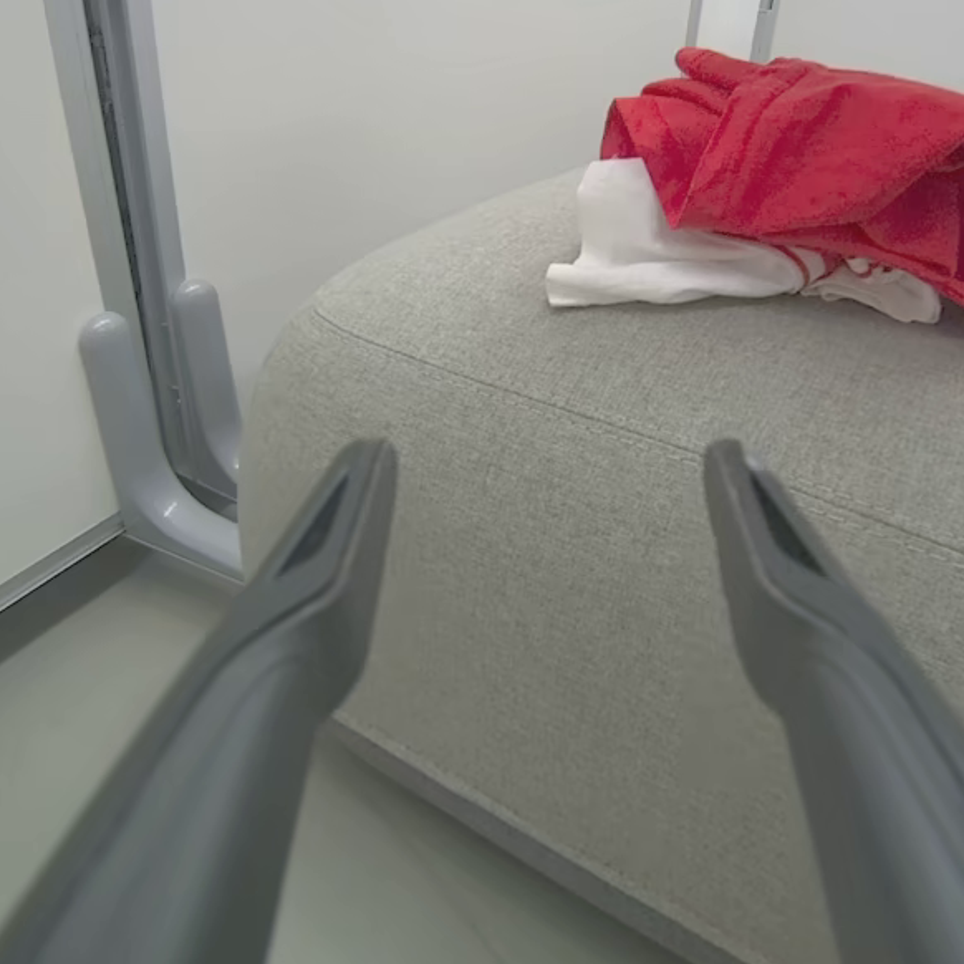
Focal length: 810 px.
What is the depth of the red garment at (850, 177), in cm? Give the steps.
True size ≈ 6.7 cm
Endpoints: (826, 252), (885, 76)
Size in pixels = √((885 − 826)² + (252 − 76)²) = 186 px
Depth = focal length × true size / size in pixels = 810 × 6.7 / 186 = 29.2 cm
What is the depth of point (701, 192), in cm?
31.7
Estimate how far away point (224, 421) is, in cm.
68.3
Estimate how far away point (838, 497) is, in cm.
27.7
